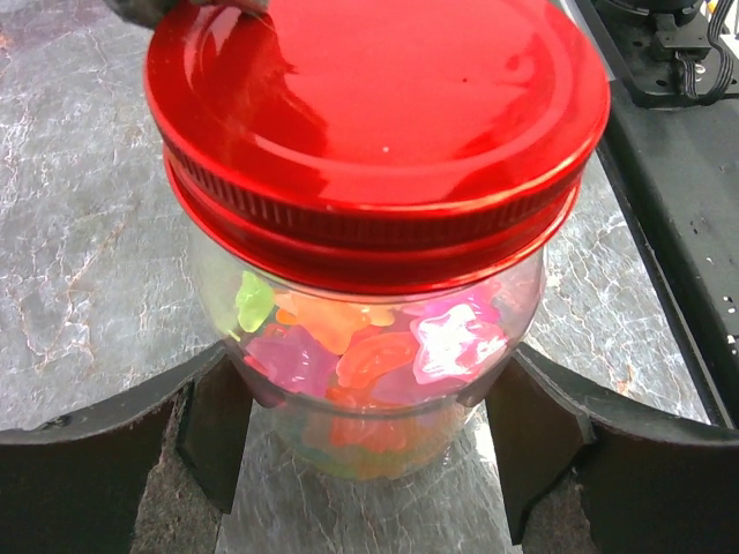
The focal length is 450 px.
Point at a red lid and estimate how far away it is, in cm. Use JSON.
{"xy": [367, 147], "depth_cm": 5.1}
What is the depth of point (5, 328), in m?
0.19
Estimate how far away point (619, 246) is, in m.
0.21
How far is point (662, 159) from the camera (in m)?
0.24
